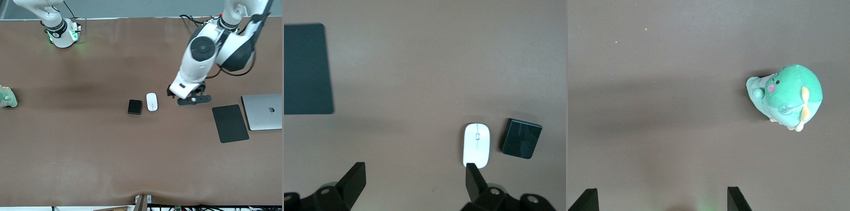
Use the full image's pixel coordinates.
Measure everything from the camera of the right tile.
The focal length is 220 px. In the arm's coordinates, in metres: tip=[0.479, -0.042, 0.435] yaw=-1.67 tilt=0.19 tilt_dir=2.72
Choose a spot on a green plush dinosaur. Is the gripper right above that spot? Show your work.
Green plush dinosaur: pixel (786, 95)
Where the gripper would land: (681, 86)
Error right in the image ≈ 0.204 m
Error up in the image ≈ 0.014 m, ignoring height (the point only appears below the landing spot because of the viewpoint)
Image right, in the arm's axes = (cos(yaw), sin(yaw)) = (cos(-1.67), sin(-1.67)) = (-0.099, -0.995)
Image up, in the arm's axes = (-sin(yaw), cos(yaw)) = (0.995, -0.099)
Move = error right × image right + error up × image up = 0.204 × (-0.099, -0.995) + 0.014 × (0.995, -0.099) = (-0.006, -0.204) m
New position = tip + move = (0.479, -0.042) + (-0.006, -0.204) = (0.473, -0.246) m
Length of the move = √((-0.006)² + (-0.204)²) = 0.204 m
Lined up (within 0.02 m)? 0.204 ≥ 0.02, so no
